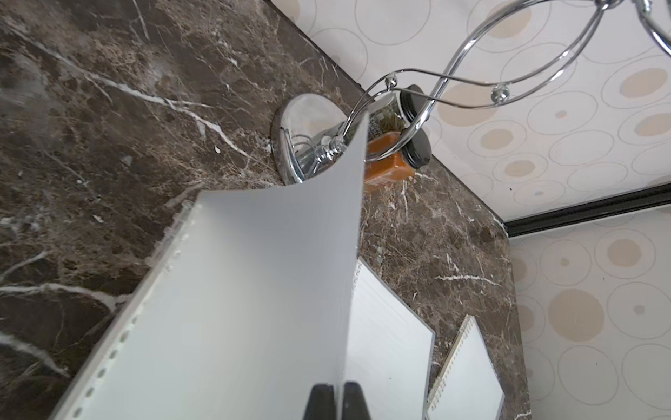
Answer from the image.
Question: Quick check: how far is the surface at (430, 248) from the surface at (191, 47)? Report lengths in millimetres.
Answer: 443

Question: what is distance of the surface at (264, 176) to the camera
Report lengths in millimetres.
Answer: 386

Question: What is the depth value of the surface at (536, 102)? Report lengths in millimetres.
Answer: 616

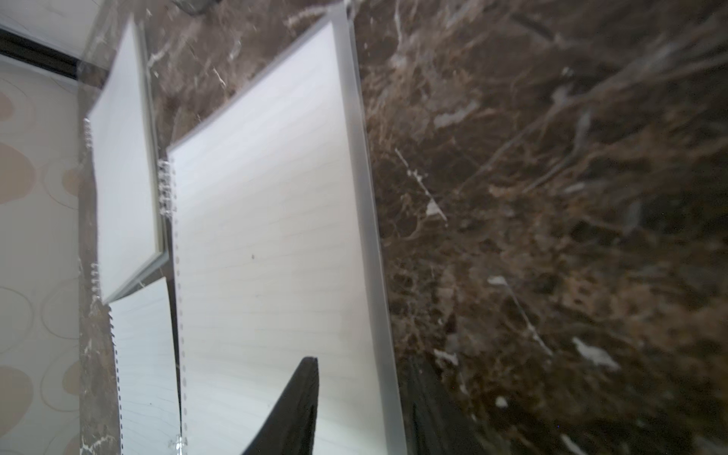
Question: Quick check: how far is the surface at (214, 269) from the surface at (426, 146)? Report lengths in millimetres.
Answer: 155

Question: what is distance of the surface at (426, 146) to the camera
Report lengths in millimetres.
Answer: 98

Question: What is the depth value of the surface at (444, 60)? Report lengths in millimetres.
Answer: 95

